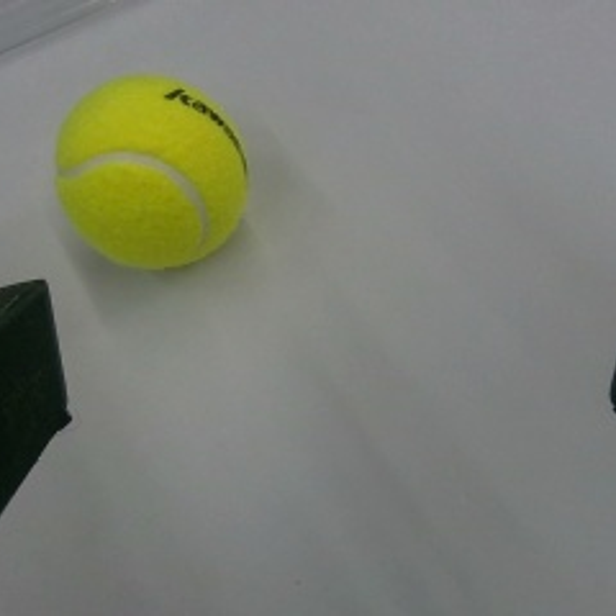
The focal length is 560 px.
Input: gripper aperture needed for the yellow-green tennis ball? Roughly is fine.
Output: I'd say 6 centimetres.
Input: What's the z-distance of the yellow-green tennis ball from the camera? Roughly is fine.
Output: The depth is 17 centimetres.
